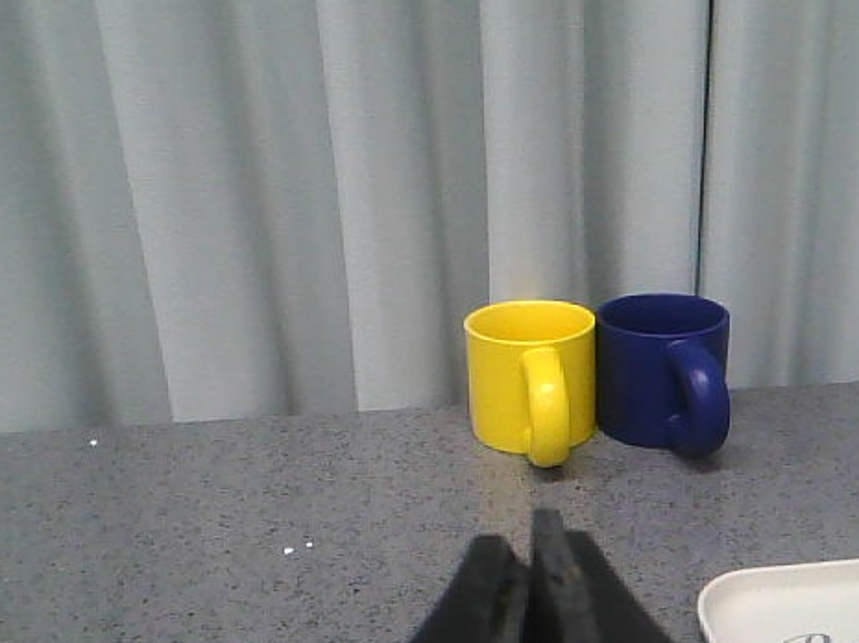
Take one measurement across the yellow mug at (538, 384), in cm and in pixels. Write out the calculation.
Real size ≈ 8.3 cm
Edges: (470, 384), (593, 384)
Size in the image = 593 − 470 = 123 px
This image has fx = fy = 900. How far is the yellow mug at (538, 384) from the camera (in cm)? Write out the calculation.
Depth = focal length × real size / size in the image = 900 × 8.3 / 123 = 60.7 cm
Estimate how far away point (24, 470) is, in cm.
61.1
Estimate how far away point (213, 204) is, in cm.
62.1
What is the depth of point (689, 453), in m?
0.577
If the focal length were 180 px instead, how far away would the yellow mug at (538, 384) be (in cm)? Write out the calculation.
Depth = focal length × real size / size in the image = 180 × 8.3 / 123 = 12.1 cm
